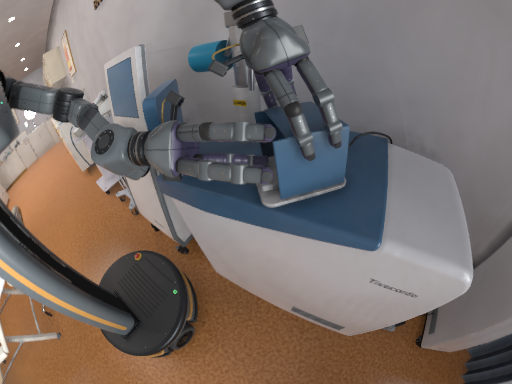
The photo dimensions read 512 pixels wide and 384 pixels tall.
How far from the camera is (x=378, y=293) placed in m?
0.314

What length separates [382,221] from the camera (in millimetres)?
255

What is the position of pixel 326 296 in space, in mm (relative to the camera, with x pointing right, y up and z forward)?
(190, -282, 451)

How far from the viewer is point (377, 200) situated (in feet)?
0.938

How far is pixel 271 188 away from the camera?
0.332 meters

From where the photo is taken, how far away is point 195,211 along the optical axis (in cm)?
51.8

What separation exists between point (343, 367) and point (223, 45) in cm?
137.7

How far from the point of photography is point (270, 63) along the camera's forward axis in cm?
19.5

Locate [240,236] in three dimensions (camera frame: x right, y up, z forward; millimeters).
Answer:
(-37, -108, 462)

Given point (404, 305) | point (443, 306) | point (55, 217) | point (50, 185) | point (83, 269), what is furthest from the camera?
point (50, 185)

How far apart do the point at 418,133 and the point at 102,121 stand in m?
0.882

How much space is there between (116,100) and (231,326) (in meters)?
1.291

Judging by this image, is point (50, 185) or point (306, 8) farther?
point (50, 185)

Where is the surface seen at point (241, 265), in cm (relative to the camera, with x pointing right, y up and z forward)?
(-4.9, -25.0, 63.0)

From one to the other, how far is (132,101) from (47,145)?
7.116m

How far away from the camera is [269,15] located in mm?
174

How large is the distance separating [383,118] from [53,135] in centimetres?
796.7

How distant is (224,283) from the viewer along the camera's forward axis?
3.446ft

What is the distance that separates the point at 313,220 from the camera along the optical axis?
11.23 inches

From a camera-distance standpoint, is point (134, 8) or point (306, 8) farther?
point (134, 8)

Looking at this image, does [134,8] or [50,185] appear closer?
[134,8]

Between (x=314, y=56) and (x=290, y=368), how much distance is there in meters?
1.299

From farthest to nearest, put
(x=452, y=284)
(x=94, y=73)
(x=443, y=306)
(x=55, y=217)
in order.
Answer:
(x=55, y=217) → (x=94, y=73) → (x=443, y=306) → (x=452, y=284)
